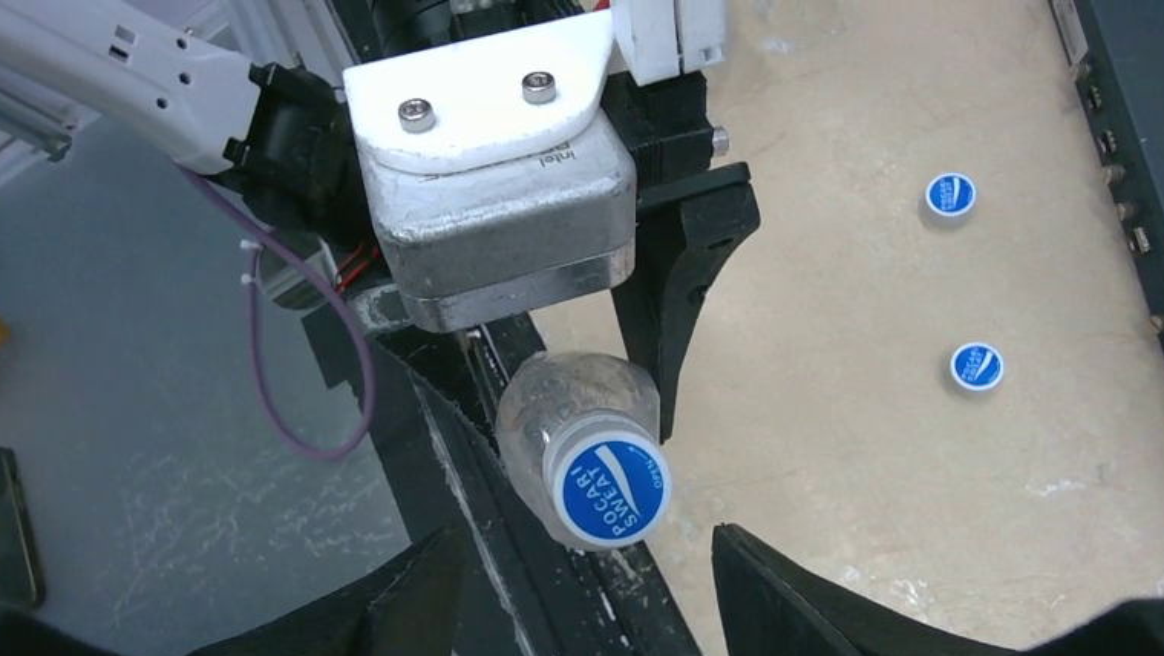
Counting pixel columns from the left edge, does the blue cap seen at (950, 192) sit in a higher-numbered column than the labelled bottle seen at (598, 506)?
yes
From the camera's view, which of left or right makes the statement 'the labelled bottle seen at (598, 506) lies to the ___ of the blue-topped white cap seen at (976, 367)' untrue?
right
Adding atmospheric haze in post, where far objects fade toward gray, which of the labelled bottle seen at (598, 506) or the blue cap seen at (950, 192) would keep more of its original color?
the labelled bottle
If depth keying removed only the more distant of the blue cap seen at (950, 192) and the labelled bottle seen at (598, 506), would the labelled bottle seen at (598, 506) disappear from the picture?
no
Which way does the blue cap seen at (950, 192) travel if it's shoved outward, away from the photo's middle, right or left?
right
